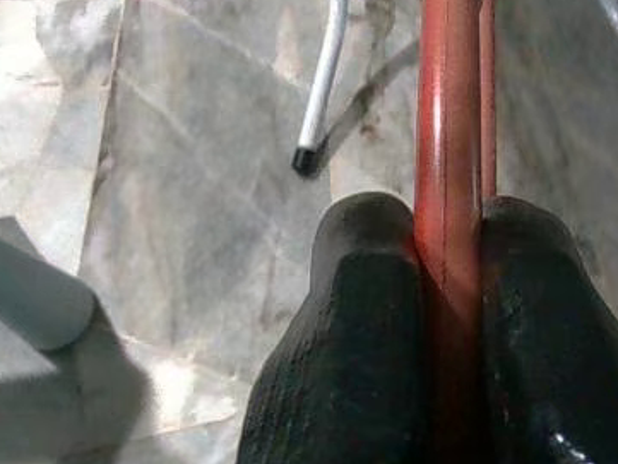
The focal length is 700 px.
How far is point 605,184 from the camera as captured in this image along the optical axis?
82.2 centimetres

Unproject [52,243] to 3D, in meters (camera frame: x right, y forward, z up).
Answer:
(-0.303, 0.871, -0.013)

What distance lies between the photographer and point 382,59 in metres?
0.955

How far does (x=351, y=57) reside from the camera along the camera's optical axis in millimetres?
960

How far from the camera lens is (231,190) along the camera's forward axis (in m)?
0.878

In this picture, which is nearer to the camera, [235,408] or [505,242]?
[505,242]

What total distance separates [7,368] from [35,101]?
365mm

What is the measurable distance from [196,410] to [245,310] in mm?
118

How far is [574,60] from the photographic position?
0.915 m

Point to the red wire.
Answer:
(447,40)

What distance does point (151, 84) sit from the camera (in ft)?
3.179

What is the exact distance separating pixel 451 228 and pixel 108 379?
766 mm

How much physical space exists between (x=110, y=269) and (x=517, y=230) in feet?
2.670

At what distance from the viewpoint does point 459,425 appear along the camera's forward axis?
70 millimetres

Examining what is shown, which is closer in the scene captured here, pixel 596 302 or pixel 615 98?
pixel 596 302

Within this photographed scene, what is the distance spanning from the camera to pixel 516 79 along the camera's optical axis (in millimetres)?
910

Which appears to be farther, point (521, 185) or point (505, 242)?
point (521, 185)

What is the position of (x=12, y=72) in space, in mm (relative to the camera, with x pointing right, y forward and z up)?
(-406, 1000, 222)
